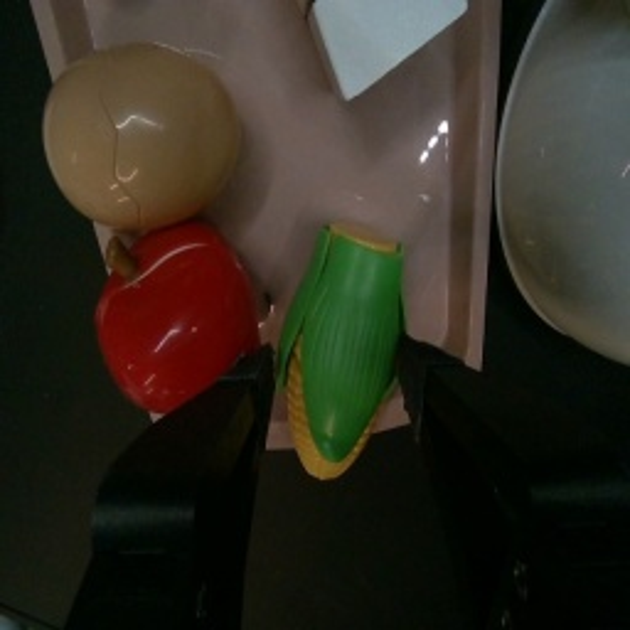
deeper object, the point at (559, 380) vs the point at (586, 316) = point at (559, 380)
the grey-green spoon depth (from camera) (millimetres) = not in frame
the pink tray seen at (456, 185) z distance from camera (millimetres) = 153
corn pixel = (343, 345)
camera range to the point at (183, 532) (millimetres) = 70
